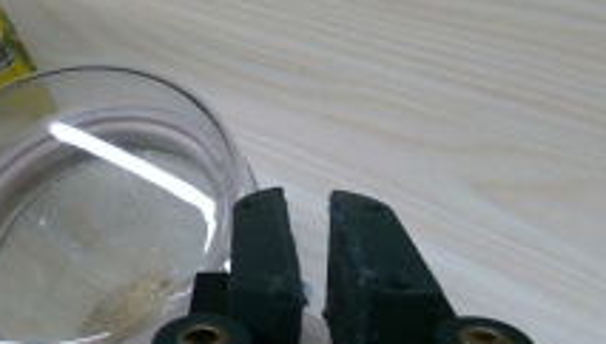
### In this picture, how far from the camera is the pale wooden worktop at column 576, row 44?
a. 150 millimeters
b. 77 millimeters
c. 295 millimeters
d. 39 millimeters
c

### hey which is further back, the spot at pixel column 527, row 322 or the spot at pixel column 601, row 4
a. the spot at pixel column 527, row 322
b. the spot at pixel column 601, row 4
b

### Is it the case that the spot at pixel column 288, row 24 lies farther from the camera than the spot at pixel column 590, row 319?
a. No
b. Yes
b

### Tell me the depth offset from the spot at pixel column 581, row 115 to the spot at pixel column 83, row 15.
a. 69 millimeters
b. 164 millimeters
c. 107 millimeters
a

### If I'm looking through this camera, how far away is the spot at pixel column 376, row 78?
a. 167 millimeters
b. 291 millimeters
b

### How far does the pale wooden worktop at column 576, row 44 sit from the spot at pixel column 288, row 24?
a. 244 millimeters
b. 74 millimeters
c. 135 millimeters
d. 41 millimeters
c

### How far is the spot at pixel column 527, row 322 located from the spot at pixel column 376, row 78?
a. 285 millimeters
b. 129 millimeters
c. 192 millimeters
d. 425 millimeters
b

